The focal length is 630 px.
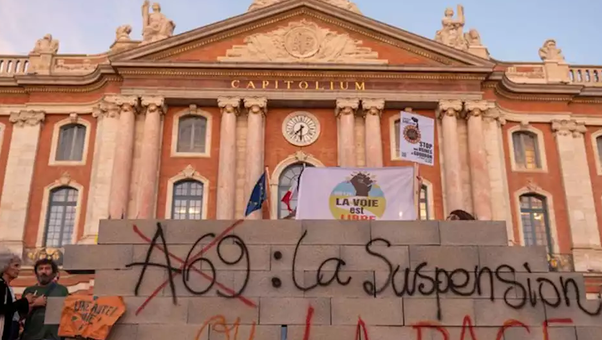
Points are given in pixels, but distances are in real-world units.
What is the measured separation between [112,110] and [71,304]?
18538mm

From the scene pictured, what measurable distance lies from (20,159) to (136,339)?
19976 mm

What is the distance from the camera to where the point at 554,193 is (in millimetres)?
24835

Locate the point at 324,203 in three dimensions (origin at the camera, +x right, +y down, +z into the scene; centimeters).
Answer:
(34, 49, 926)

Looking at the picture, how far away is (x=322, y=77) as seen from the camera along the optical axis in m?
24.5

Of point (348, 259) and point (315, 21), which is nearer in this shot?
point (348, 259)

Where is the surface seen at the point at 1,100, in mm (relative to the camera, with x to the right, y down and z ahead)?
(-12372, -2888, 25767)

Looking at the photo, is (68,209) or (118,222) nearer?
(118,222)

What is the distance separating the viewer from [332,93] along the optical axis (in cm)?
2442

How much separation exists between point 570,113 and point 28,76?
2224 cm

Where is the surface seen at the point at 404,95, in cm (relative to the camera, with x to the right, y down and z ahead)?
(402, -289, 2448)

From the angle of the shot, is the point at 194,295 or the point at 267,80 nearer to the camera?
the point at 194,295

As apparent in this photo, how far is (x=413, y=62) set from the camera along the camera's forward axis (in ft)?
81.6

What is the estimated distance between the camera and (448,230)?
7.69m

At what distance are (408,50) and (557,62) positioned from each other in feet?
22.6

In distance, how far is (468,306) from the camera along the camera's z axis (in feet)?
23.8

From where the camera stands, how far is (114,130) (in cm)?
2427

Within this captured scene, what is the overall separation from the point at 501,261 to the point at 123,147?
18.2 metres

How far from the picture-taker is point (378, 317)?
7.12 metres

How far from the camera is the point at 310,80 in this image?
968 inches

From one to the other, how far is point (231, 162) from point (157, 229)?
51.8ft
